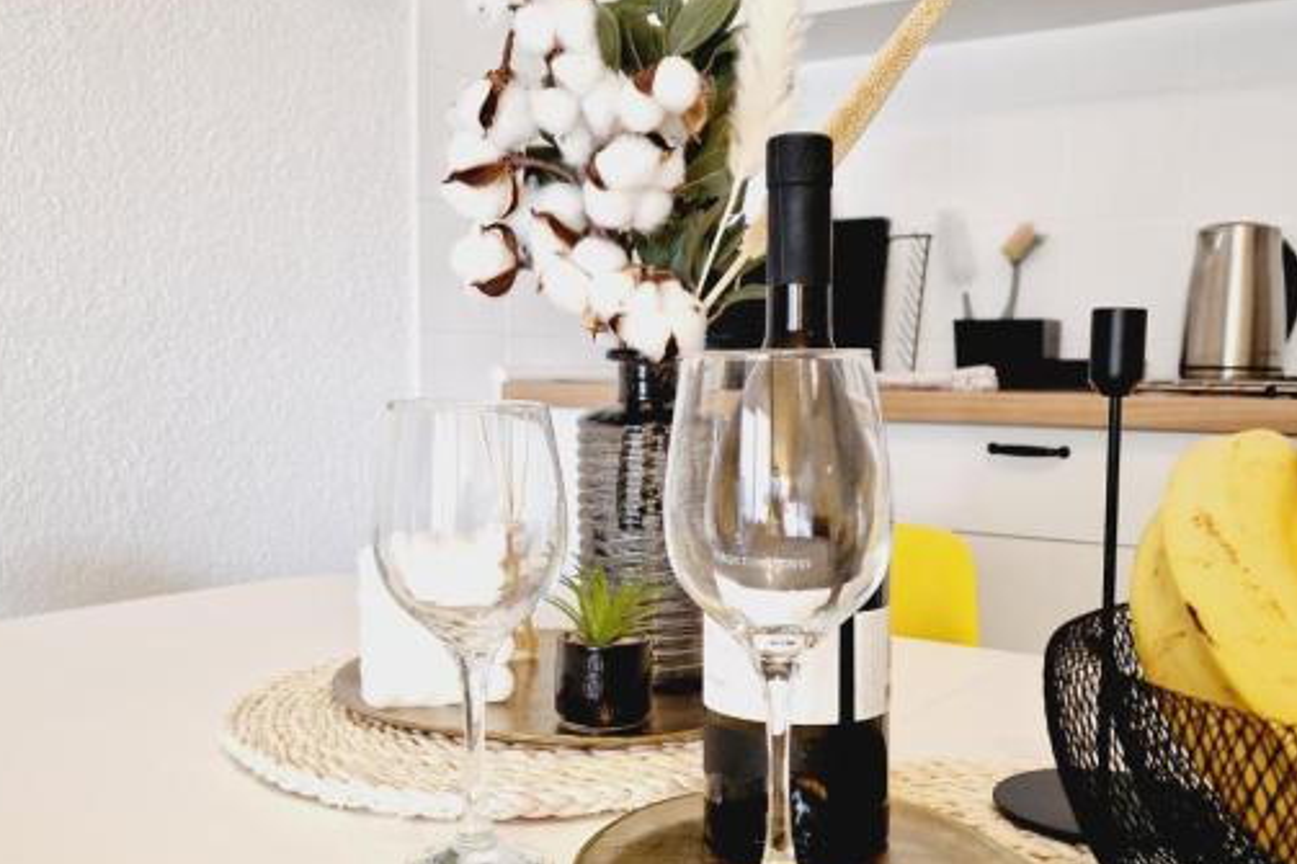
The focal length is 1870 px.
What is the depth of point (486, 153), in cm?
103.6
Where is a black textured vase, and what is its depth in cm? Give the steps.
Location: (638, 509)
Edges: (612, 354), (666, 687)
Apparent span = sqrt((666 - 612)^2 + (687 - 354)^2) = 337 px
True span ≈ 19.2 cm
Depth = focal length * true span / apparent span = 1870 * 19.2 / 337 = 106.5 cm
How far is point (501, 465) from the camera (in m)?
0.786
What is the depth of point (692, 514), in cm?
68.1
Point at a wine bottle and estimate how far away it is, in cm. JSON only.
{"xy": [844, 653], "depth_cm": 74.8}
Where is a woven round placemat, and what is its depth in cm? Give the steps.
Location: (431, 762)
Edges: (225, 736), (689, 787)
Apparent span = sqrt((689 - 225)^2 + (787 - 736)^2) = 467 px
True span ≈ 22.7 cm
Depth = focal length * true span / apparent span = 1870 * 22.7 / 467 = 90.9 cm
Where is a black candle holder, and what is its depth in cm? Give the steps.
Location: (1117, 382)
Edges: (1045, 836), (1133, 310)
Apparent span = sqrt((1133 - 1045)^2 + (836 - 310)^2) = 533 px
True span ≈ 23.2 cm
Depth = focal length * true span / apparent span = 1870 * 23.2 / 533 = 81.4 cm
